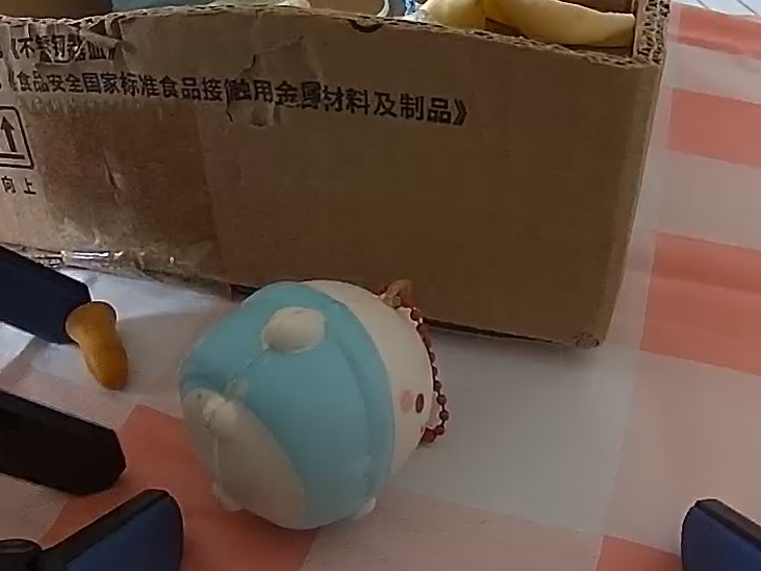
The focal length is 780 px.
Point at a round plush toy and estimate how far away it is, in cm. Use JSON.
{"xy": [295, 402], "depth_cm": 12.2}
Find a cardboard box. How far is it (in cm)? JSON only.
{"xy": [357, 152], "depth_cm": 16.2}
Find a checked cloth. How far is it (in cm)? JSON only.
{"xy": [721, 277], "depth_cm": 21.5}
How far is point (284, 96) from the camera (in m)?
0.158
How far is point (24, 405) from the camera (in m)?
0.136
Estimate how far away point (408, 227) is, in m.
0.172
